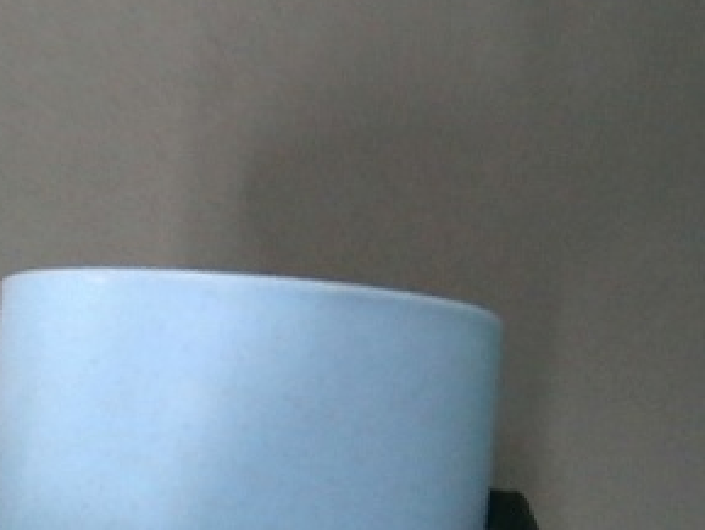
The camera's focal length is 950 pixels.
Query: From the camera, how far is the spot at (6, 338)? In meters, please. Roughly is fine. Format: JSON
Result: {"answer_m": 0.13}
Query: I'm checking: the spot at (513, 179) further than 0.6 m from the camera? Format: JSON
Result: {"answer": false}
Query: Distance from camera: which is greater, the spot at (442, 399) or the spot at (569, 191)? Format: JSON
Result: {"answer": "spot at (569, 191)"}
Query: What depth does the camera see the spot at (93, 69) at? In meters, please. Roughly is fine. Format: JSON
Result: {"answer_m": 0.24}
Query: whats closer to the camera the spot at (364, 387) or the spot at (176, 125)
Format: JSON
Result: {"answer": "spot at (364, 387)"}
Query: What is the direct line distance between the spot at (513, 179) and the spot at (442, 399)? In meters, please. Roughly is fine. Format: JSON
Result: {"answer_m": 0.13}
